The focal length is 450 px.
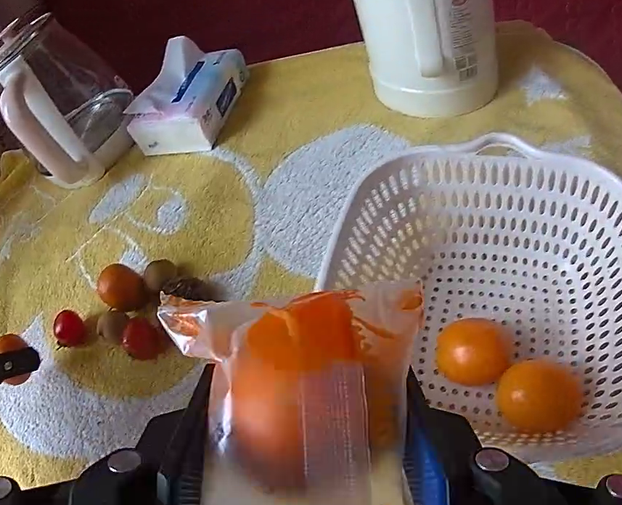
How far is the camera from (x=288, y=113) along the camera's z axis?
1.436ft

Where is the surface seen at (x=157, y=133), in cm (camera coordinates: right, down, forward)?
(-15.7, -12.4, 42.9)

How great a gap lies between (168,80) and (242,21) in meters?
0.486

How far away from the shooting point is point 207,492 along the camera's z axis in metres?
0.082

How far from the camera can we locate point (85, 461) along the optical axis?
263mm

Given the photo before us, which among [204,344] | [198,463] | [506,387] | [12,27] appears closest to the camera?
[198,463]

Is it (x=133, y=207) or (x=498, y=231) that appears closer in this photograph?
(x=498, y=231)

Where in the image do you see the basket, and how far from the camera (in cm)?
[491, 196], 25.2 cm

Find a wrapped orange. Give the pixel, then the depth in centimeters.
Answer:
(301, 420), 9.0 centimeters

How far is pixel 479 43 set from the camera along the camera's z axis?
0.327m

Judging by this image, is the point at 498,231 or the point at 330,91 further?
the point at 330,91

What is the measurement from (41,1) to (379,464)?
1.237 meters

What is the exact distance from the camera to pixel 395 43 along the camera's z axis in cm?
33.3

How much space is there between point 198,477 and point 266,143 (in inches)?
14.46

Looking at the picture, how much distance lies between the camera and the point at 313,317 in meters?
0.103

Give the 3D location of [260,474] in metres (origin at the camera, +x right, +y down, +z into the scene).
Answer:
(-0.010, 0.046, 0.084)

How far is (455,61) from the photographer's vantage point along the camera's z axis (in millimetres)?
332

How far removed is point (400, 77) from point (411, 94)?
0.060 ft

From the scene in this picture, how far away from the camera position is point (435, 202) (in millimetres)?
266
